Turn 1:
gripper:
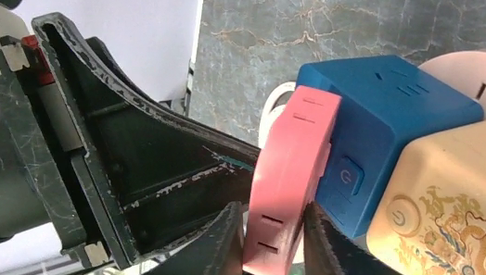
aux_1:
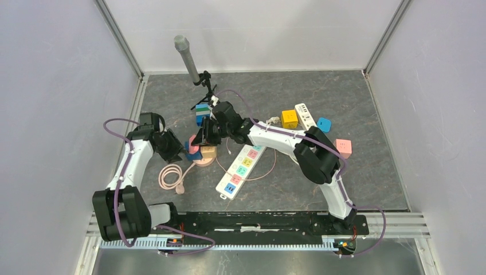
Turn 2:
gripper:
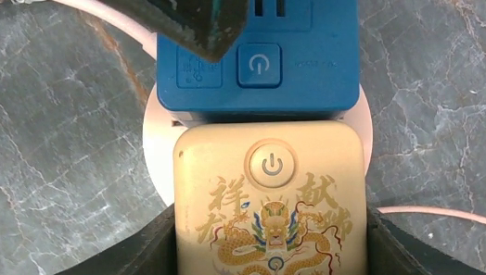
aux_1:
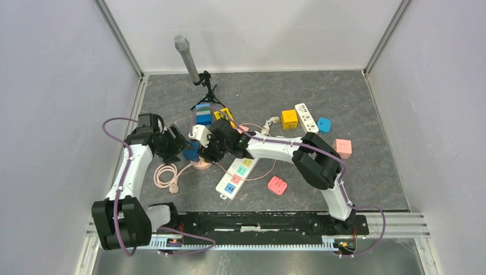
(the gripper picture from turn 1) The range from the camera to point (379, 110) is 14.0 cm.
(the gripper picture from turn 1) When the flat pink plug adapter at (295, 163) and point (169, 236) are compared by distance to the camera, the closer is the flat pink plug adapter at (295, 163).
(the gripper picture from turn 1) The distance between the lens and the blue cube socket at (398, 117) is 13.8 cm.
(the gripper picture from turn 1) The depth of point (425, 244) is 12.8 cm.
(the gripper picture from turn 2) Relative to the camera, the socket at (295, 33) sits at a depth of 11.7 cm.
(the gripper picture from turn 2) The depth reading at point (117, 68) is 20.9 cm.
